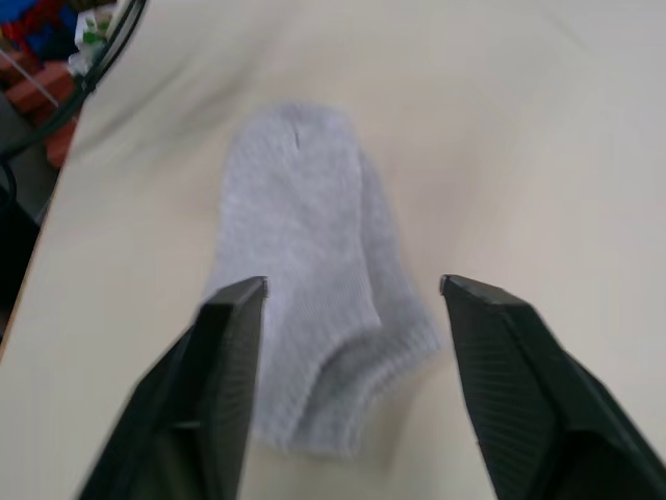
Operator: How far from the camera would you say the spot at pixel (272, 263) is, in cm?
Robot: Approx. 18.6 cm.
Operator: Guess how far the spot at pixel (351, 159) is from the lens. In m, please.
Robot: Approx. 0.197 m.
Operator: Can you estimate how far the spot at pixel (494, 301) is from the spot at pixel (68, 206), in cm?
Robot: Approx. 29.0 cm.
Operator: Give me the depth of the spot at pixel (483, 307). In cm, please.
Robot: Approx. 8.0 cm.
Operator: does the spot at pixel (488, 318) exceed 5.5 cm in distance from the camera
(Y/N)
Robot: Y.
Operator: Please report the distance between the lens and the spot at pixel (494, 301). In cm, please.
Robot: Approx. 7.9 cm.
